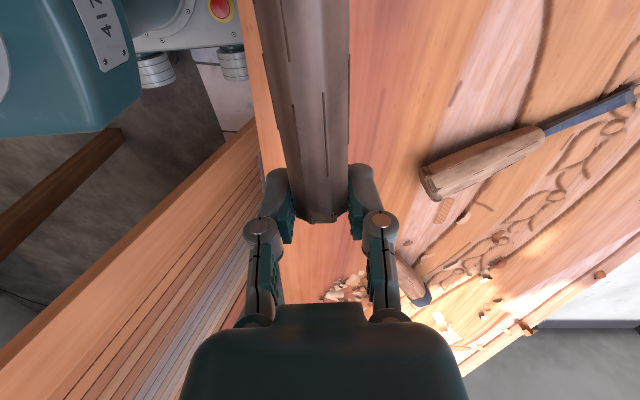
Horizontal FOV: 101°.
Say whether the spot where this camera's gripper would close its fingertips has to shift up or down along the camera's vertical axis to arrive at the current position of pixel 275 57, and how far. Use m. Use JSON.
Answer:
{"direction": "up", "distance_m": 0.037}

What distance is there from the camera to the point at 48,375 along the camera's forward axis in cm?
46.9

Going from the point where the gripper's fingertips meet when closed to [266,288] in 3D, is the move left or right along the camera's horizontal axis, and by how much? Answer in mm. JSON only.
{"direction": "left", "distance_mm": 17}

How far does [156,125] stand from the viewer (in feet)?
3.678

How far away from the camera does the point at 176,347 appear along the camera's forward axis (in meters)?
0.825

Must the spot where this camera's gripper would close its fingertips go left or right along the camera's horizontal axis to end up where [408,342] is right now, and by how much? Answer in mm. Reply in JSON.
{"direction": "right", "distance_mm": 18}

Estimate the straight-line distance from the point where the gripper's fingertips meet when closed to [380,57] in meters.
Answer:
0.160

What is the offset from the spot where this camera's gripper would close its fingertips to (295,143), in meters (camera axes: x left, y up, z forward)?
(0.008, 0.016, -0.032)

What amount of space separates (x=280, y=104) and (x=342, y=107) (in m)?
0.020

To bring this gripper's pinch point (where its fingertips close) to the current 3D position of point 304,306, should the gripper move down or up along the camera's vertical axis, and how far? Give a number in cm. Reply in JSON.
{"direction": "down", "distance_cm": 2.9}

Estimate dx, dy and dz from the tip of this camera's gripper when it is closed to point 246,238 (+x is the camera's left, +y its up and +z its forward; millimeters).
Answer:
(26, -17, -27)

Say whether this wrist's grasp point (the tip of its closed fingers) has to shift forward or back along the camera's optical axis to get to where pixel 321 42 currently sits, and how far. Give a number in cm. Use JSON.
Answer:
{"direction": "back", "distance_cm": 5.2}

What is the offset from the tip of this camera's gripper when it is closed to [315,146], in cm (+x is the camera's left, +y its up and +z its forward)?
(0.2, 1.5, -3.2)

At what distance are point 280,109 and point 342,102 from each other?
0.020m

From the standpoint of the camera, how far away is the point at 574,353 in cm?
246.1

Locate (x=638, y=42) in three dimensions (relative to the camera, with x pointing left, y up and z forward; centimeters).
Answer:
(-25.7, 12.7, 21.3)

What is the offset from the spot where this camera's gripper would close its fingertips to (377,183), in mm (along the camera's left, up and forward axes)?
(-68, 17, 191)

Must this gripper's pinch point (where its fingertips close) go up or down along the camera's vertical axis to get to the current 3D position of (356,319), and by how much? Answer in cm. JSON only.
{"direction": "down", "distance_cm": 3.1}

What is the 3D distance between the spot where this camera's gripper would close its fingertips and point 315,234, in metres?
0.259

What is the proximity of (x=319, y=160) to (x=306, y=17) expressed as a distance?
0.135ft
